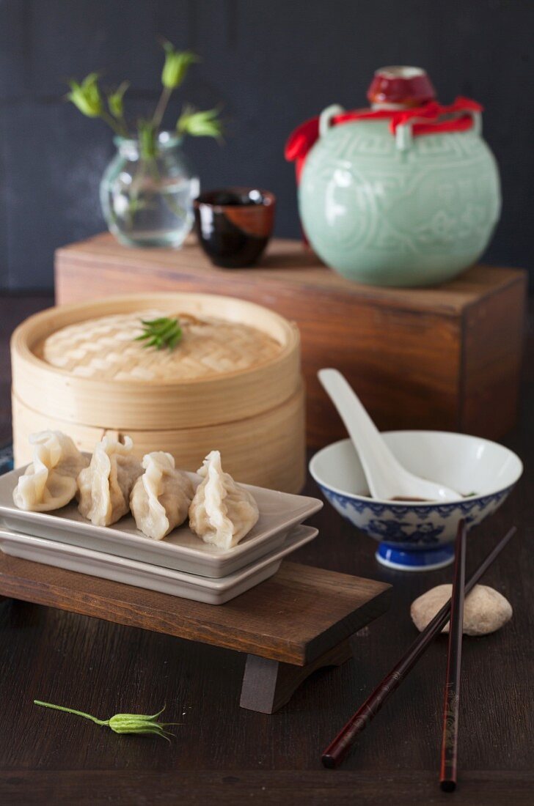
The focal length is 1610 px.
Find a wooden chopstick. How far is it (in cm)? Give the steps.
Pixel: (454, 670)
Edge pixels: (447, 790), (461, 522)
Size in pixels = sqrt((461 - 447)^2 + (790 - 522)^2) = 268 px
Real size ≈ 15.4 cm
Distance = focal length * real size / size in pixels = 1610 * 15.4 / 268 = 92.5 cm
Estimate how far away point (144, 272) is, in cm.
140.4
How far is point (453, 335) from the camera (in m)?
1.25
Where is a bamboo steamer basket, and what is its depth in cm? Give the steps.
Pixel: (171, 401)
Edge pixels: (14, 372), (301, 413)
Size in pixels = sqrt((301 - 14)^2 + (413 - 372)^2) = 290 px
Real size ≈ 20.5 cm
Distance = focal length * real size / size in pixels = 1610 * 20.5 / 290 = 113.8 cm
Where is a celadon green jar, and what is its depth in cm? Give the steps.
Pixel: (400, 192)
Edge pixels: (300, 209), (496, 176)
Size in pixels = sqrt((496 - 300)^2 + (209 - 176)^2) = 199 px
Real size ≈ 15.8 cm
Distance = focal length * real size / size in pixels = 1610 * 15.8 / 199 = 127.8 cm
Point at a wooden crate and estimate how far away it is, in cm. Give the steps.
Pixel: (353, 330)
Edge pixels: (56, 252), (517, 375)
Size in pixels = sqrt((517 - 56)^2 + (375 - 252)^2) = 477 px
Real size ≈ 38.9 cm
Distance = focal length * real size / size in pixels = 1610 * 38.9 / 477 = 131.3 cm
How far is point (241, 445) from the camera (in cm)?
113.7
